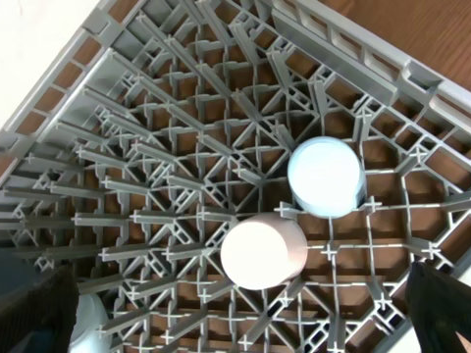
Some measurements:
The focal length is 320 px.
<question>what's the x/y/z offset of the light blue cup from the fingertips in cm? camera axes: x forward, y left, z up</question>
<answer>(16.0, -6.7, 3.5)</answer>
